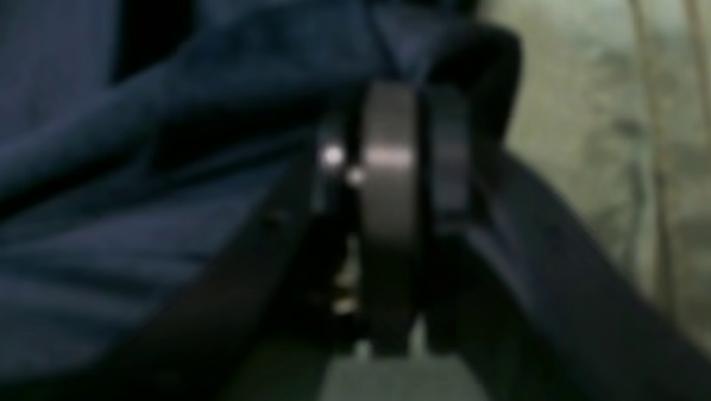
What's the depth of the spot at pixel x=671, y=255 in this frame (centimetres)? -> 13.3
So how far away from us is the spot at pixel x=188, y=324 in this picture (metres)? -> 0.068
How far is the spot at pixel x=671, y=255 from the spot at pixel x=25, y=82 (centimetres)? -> 16.3
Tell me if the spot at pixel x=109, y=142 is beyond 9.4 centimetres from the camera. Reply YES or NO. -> YES
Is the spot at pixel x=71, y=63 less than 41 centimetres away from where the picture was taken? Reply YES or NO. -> YES
